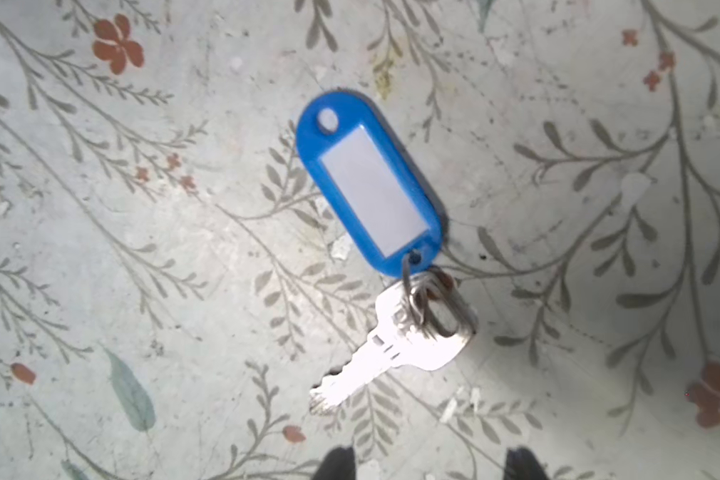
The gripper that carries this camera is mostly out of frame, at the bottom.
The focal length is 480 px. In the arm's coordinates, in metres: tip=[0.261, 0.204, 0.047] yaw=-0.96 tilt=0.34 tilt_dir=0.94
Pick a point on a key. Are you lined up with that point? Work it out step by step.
Key: pixel (396, 354)
Going straight down, the gripper lands at: (440, 375)
Gap right in the picture ≈ -0.012 m
Gap up in the picture ≈ 0.005 m
Picture right, in the arm's axes = (cos(yaw), sin(yaw)) = (cos(-0.96), sin(-0.96)) = (0.574, -0.819)
Picture up, in the arm's axes = (-sin(yaw), cos(yaw)) = (0.819, 0.574)
Move = gap right × picture right + gap up × picture up = -0.012 × (0.574, -0.819) + 0.005 × (0.819, 0.574) = (-0.003, 0.013) m
Target = tip + move = (0.261, 0.204) + (-0.003, 0.013) = (0.258, 0.217) m
Length of the move = √((-0.003)² + 0.013²) = 0.013 m
Lined up (within 0.02 m)? 0.013 < 0.02, so yes
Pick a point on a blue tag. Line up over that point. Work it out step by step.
Blue tag: pixel (371, 182)
Going straight down, the gripper lands at: (440, 375)
Gap right in the picture ≈ -0.018 m
Gap up in the picture ≈ 0.049 m
Picture right, in the arm's axes = (cos(yaw), sin(yaw)) = (cos(-0.96), sin(-0.96)) = (0.574, -0.819)
Picture up, in the arm's axes = (-sin(yaw), cos(yaw)) = (0.819, 0.574)
Move = gap right × picture right + gap up × picture up = -0.018 × (0.574, -0.819) + 0.049 × (0.819, 0.574) = (0.030, 0.043) m
Target = tip + move = (0.261, 0.204) + (0.030, 0.043) = (0.291, 0.247) m
Length of the move = √(0.030² + 0.043²) = 0.052 m
Already lined up (within 0.02 m)? 0.052 ≥ 0.02, so no
